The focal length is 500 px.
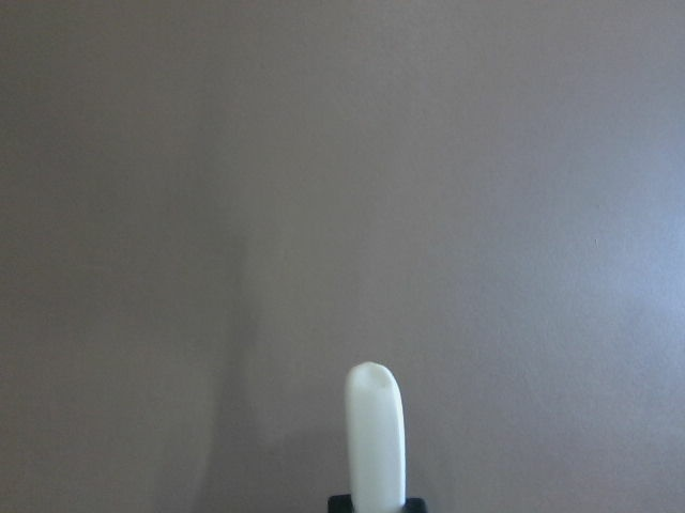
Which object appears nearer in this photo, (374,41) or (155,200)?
(155,200)

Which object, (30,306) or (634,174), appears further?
(634,174)

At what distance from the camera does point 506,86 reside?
0.954 feet

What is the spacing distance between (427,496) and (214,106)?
0.752 ft

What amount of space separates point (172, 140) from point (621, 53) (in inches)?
11.28

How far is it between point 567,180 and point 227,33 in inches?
8.46

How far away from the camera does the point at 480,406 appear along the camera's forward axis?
28.2 cm

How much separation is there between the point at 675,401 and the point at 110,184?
0.37 meters

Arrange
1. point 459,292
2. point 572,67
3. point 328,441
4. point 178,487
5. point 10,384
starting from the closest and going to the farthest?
point 10,384 → point 178,487 → point 328,441 → point 459,292 → point 572,67

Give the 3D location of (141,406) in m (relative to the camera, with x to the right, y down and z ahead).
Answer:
(-0.089, 0.065, 0.220)

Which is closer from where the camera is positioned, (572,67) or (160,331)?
(160,331)

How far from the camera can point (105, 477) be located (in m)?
0.21

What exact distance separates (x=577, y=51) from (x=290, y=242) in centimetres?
22.0

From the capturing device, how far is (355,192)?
258mm

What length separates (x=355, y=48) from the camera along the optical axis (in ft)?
0.85

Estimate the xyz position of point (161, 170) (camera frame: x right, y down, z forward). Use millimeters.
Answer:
(-82, -40, 224)

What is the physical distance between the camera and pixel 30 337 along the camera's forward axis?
0.674 feet

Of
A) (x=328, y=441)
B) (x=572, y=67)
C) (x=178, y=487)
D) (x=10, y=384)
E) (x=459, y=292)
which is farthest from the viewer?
(x=572, y=67)

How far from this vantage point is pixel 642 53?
329 millimetres

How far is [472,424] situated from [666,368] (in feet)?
0.52

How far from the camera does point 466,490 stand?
0.28 m

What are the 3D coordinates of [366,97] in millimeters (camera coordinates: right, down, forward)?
(12, -85, 260)

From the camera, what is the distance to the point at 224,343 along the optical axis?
23.3 centimetres
